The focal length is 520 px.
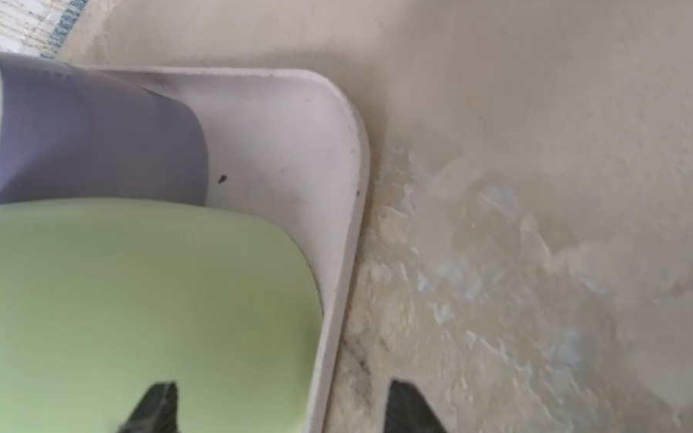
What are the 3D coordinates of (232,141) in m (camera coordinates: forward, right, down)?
(0.222, -0.051, -0.031)

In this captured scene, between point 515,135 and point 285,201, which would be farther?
point 285,201

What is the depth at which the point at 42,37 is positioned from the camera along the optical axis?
35.9cm

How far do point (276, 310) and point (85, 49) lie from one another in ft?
0.795

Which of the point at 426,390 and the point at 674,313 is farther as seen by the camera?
the point at 426,390

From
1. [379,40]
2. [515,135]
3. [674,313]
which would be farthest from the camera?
[379,40]

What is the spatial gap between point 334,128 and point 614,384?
107 millimetres

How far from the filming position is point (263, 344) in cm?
15.7

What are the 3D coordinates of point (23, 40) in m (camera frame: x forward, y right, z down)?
(0.354, -0.245, -0.123)

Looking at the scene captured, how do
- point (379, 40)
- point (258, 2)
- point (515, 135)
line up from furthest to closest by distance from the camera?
1. point (258, 2)
2. point (379, 40)
3. point (515, 135)

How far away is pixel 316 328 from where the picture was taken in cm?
17.8

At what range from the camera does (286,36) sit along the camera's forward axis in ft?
0.692

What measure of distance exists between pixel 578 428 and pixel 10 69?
0.639 ft

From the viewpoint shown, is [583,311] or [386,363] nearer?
[583,311]

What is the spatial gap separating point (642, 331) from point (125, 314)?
0.399 feet

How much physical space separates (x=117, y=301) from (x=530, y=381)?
0.106 meters

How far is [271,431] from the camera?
0.557 ft

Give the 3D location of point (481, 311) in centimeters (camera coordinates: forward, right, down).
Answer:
(15.8, 3.6, 2.3)

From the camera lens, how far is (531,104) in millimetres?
155

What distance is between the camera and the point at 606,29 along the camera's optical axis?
0.146 metres

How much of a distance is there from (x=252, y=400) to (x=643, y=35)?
0.462ft

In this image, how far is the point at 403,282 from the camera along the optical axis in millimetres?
172

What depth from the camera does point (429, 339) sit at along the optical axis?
165mm
